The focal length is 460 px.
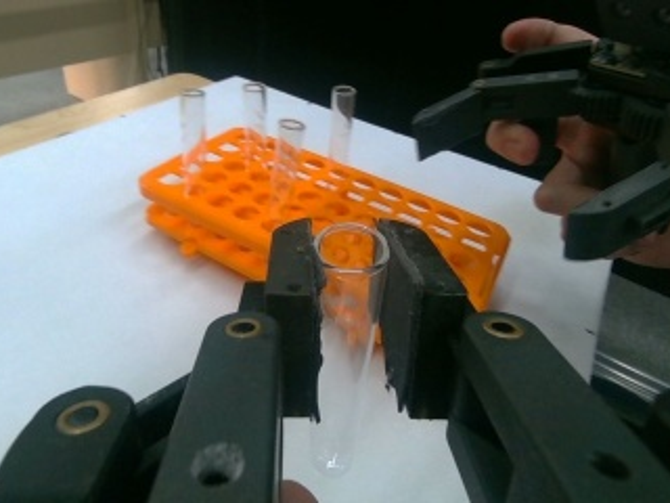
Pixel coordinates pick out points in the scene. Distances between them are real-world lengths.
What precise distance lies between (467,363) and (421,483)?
18.7 centimetres

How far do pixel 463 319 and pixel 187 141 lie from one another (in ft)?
0.833

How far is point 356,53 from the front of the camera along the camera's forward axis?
1.175 metres

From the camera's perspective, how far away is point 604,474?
51mm

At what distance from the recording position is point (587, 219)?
16.7 centimetres

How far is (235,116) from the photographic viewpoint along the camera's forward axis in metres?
0.523

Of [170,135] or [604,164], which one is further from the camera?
[170,135]

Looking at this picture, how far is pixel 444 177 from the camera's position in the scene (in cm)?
47.2

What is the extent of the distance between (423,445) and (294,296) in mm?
201

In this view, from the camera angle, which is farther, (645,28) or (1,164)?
(1,164)

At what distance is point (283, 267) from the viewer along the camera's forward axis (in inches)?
3.35

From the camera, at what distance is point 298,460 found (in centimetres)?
22.7

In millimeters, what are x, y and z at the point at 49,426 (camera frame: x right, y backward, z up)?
(-36, -54, -22)

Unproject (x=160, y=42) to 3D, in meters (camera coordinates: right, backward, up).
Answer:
(-0.693, -1.743, 0.826)

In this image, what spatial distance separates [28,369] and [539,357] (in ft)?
0.873

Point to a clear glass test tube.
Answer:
[348,315]

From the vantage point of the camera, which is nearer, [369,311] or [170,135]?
[369,311]

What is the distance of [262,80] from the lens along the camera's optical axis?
4.629 feet
